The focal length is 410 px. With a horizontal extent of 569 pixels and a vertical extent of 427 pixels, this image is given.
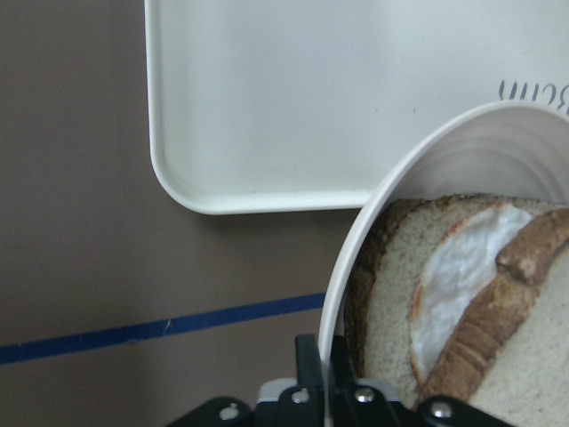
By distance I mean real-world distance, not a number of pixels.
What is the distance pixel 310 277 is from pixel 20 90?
0.635ft

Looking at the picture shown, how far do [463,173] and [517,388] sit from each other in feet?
0.312

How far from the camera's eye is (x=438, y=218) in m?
0.169

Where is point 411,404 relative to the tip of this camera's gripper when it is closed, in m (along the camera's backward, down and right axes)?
(-0.001, 0.017, 0.036)

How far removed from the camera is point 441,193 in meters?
0.197

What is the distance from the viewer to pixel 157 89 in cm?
22.2

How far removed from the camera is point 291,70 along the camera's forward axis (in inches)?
9.71

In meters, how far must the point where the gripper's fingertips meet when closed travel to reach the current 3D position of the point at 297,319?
0.114

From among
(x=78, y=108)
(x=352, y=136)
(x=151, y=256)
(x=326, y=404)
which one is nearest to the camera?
(x=326, y=404)

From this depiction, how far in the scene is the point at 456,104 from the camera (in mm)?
290

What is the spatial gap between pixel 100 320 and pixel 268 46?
184 mm

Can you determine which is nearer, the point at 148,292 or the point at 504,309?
the point at 504,309

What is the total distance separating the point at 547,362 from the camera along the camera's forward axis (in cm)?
16.1

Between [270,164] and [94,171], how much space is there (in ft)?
0.322

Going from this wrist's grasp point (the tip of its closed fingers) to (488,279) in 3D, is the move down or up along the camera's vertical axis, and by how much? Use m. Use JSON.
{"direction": "up", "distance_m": 0.031}

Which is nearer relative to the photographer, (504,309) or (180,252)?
(504,309)

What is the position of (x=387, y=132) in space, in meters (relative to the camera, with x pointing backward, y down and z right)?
(-0.274, -0.054, 0.066)

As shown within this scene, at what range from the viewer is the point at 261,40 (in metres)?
0.238

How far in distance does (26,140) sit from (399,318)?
0.198 metres

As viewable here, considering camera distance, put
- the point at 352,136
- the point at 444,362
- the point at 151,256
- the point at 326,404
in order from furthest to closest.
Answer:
the point at 352,136 → the point at 151,256 → the point at 444,362 → the point at 326,404

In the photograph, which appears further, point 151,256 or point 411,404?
point 151,256

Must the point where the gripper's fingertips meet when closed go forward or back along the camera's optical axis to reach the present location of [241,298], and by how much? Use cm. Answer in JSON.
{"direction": "forward", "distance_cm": 9.8}

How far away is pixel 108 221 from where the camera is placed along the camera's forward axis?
0.741 feet

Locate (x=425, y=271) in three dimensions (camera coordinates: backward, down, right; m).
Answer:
(-0.161, 0.023, 0.054)

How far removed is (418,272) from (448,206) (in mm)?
32

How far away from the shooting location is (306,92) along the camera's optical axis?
0.826 ft

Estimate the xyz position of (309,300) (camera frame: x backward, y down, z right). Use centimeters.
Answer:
(-27.4, 5.8, 1.4)
